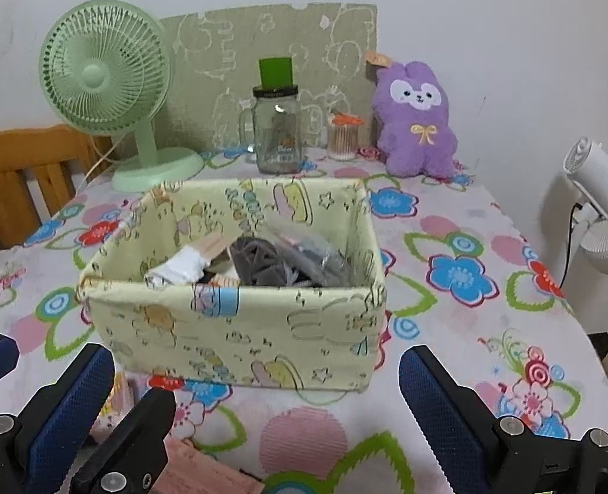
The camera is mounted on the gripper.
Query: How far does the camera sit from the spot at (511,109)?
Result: 62.9cm.
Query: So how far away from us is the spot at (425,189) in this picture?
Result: 53.0cm.
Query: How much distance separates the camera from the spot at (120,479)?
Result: 7.1cm.
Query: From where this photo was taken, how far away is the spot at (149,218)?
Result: 29.9cm.
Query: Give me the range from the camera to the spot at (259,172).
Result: 59.3cm.
